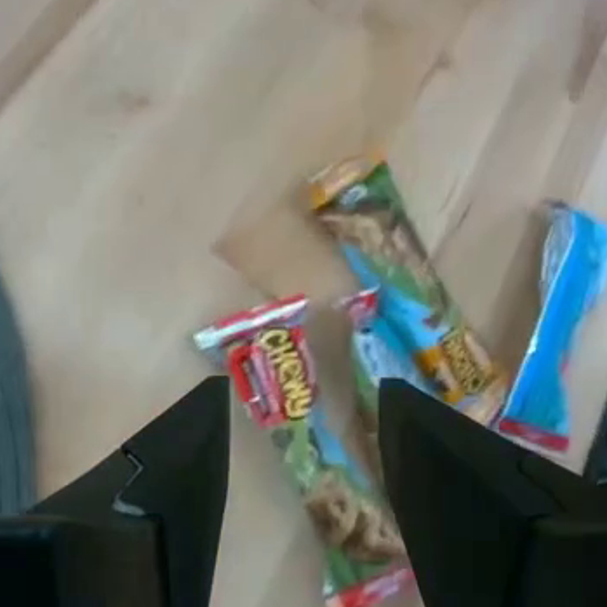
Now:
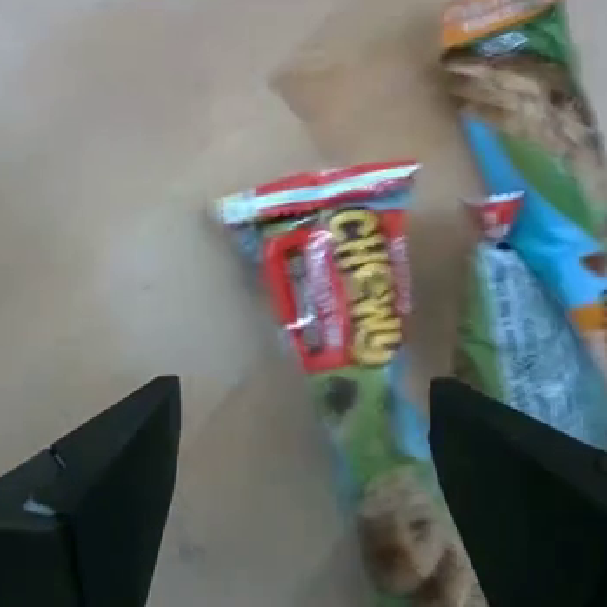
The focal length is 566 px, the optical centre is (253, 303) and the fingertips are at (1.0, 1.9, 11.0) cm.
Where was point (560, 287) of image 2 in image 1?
[414, 338]
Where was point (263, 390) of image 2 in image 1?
[239, 440]
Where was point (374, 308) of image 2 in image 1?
[295, 385]
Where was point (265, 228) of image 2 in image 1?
[225, 347]
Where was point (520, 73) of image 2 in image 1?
[364, 216]
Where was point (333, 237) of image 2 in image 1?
[265, 347]
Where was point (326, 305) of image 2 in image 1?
[267, 387]
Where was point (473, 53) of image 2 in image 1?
[334, 206]
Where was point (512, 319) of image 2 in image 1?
[379, 371]
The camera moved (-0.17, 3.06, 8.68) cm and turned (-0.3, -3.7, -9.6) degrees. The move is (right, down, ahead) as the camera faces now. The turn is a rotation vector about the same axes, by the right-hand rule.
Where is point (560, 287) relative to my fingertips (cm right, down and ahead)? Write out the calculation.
Match in image 1: (414, 338)
Lens distortion: small
Without the rotation = (414, 338) rotated by (0.3, 3.7, 9.6) degrees = (446, 366)
Shift in x = 446 - 560 = -114 px
Pixels from centre = 446 - 253 = 193 px
Depth = (focal length * move right - pixels from centre * move ahead) / shift = (566 * (-0.17) - 193 * 8.68) / (-114) = (-96.22 - 1675.24) / (-114) = -1771.46 / (-114) = 15.5 cm
Right of the camera = (x - centre x) * depth / focal length = (560 - 253) * 15.5 / 566 = 8.4 cm
Down from the camera = (y - centre y) * depth / focal length = (287 - 303) * 15.5 / 566 = -0.4 cm
Offset = (right, down, depth) - fingertips = (8.4, -0.4, 15.5) - (1.0, 1.9, 11.0) = (7.4, -2.3, 4.5) cm
Between the fingers? no
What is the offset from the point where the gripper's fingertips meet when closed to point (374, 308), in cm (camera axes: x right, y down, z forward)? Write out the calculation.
Match in image 1: (295, 385)
Lens distortion: small
Without the rotation = (295, 385) rotated by (0.3, 3.7, 9.6) degrees = (318, 391)
Shift in y = 391 - 308 = 83 px
Pixels from centre = 391 - 303 = 88 px
Depth = (focal length * move down - pixels from centre * move ahead) / shift = (566 * 3.06 - 88 * 8.68) / 83 = (1731.96 - 763.84) / 83 = 968.12 / 83 = 11.7 cm
Right of the camera = (x - centre x) * depth / focal length = (374 - 253) * 11.7 / 566 = 2.5 cm
Down from the camera = (y - centre y) * depth / focal length = (308 - 303) * 11.7 / 566 = 0.1 cm
Offset = (right, down, depth) - fingertips = (2.5, 0.1, 11.7) - (1.0, 1.9, 11.0) = (1.5, -1.8, 0.7) cm
Between the fingers? maybe
